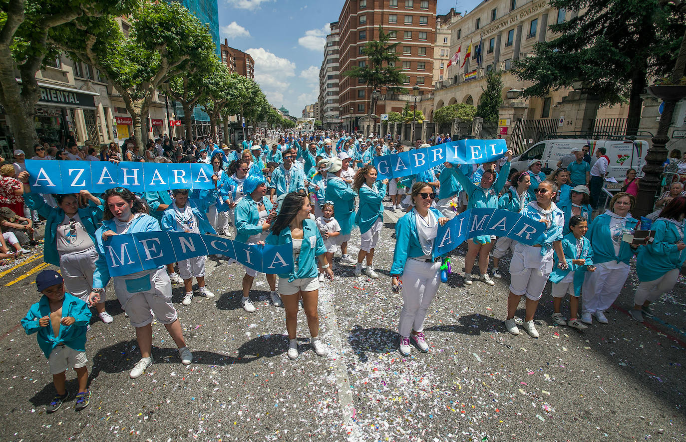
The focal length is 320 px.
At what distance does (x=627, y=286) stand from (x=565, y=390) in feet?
12.2

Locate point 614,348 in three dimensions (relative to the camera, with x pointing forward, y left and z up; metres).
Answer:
(4.11, -3.46, -1.62)

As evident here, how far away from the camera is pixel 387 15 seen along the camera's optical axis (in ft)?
229

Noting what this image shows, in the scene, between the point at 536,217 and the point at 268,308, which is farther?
the point at 268,308

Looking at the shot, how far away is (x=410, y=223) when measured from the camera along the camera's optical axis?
3.62 metres

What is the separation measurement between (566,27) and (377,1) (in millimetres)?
61883

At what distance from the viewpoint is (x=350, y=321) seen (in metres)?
4.59

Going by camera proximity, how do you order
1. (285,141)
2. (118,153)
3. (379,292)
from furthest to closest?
(285,141) → (118,153) → (379,292)

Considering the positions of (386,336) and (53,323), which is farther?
(386,336)

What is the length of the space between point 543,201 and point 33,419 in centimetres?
599

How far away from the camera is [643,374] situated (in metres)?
3.69

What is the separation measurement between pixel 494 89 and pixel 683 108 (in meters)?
22.4

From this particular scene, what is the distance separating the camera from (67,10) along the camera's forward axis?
31.6 feet

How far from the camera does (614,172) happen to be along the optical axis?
1104 centimetres

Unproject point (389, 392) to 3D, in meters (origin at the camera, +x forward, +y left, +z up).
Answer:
(3.36, -0.49, -1.78)

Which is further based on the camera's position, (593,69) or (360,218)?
(593,69)

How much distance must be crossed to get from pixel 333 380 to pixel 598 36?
23.0 metres

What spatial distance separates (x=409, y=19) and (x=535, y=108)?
46.9 metres

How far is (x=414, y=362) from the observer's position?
12.5 ft

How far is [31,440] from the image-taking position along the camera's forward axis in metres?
2.82

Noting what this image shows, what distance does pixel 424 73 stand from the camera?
2781 inches

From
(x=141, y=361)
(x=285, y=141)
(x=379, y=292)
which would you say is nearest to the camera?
(x=141, y=361)

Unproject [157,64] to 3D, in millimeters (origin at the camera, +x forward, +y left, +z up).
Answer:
(17156, 9891, 8338)
